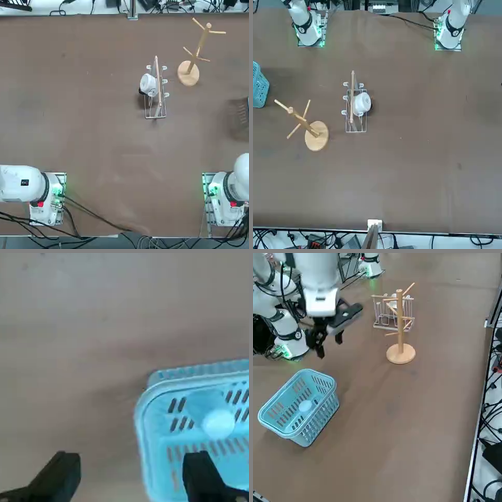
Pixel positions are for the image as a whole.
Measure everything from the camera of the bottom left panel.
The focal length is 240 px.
Camera-to-blue IKEA cup seen at 216,419 range (mm)?
I'd estimate 374 millimetres.
Let me know the depth of the spot at 83,461. In mm, please.
It's 510 millimetres away.
How much distance separates the camera from the spot at 117,447 (mm)?
Roughly 498 millimetres.
So how far away from us is the spot at 156,292 in this picture (mm)?
It's roughly 402 millimetres from the lens.
